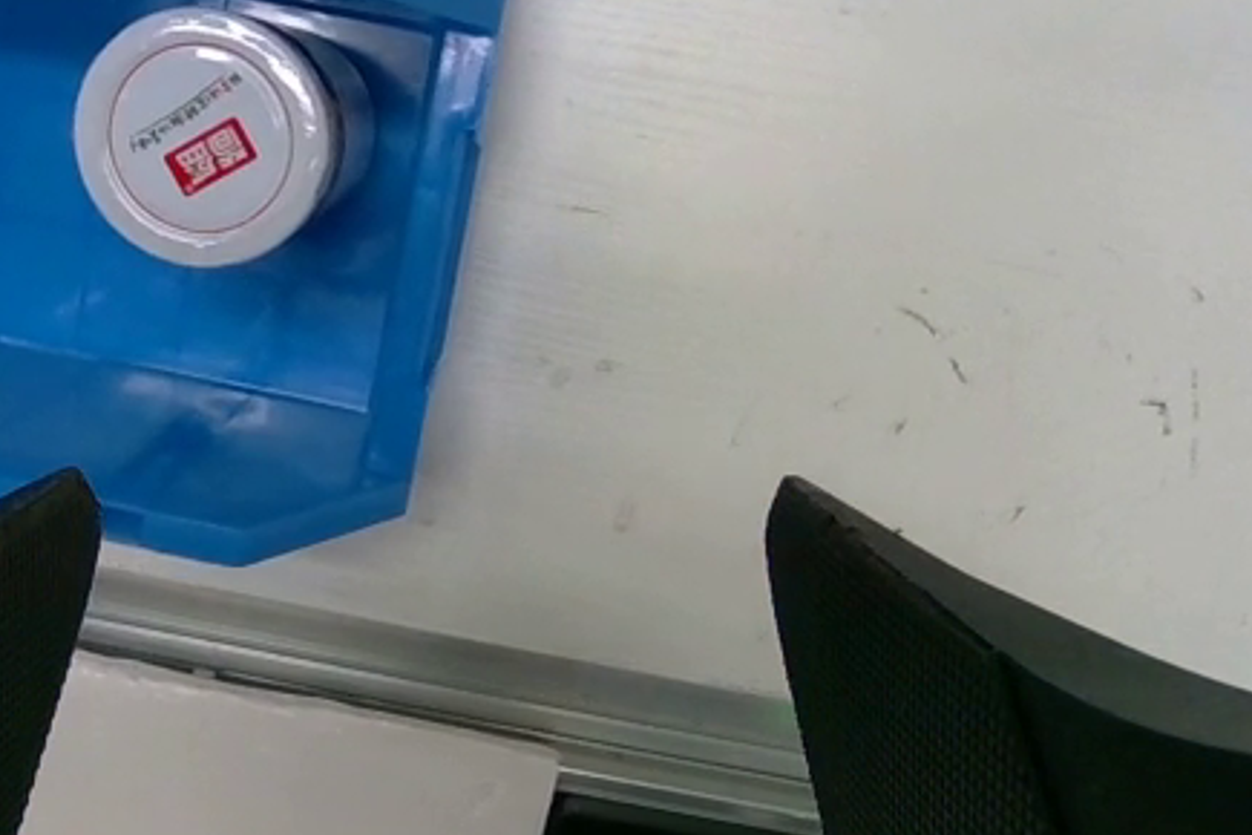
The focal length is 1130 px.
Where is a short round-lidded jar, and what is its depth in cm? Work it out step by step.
Pixel: (223, 128)
Opposite edges: (185, 263), (253, 22)
Span in the image = sqrt((253 - 185)^2 + (263 - 22)^2) = 250 px
True span: about 5.9 cm
Distance = focal length * true span / span in the image = 1130 * 5.9 / 250 = 26.7 cm
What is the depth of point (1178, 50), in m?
0.34
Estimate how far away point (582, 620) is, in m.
0.40
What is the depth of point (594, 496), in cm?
38.6
